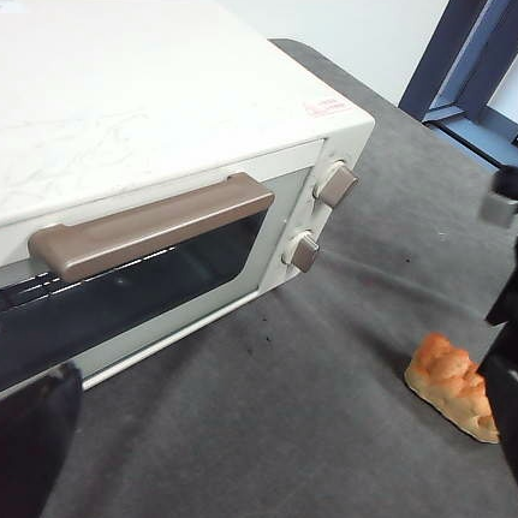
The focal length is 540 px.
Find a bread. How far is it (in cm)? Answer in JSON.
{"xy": [440, 375], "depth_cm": 48.2}
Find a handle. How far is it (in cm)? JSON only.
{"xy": [79, 250], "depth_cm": 23.6}
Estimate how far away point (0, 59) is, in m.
0.300
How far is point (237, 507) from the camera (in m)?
0.371
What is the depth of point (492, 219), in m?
0.425
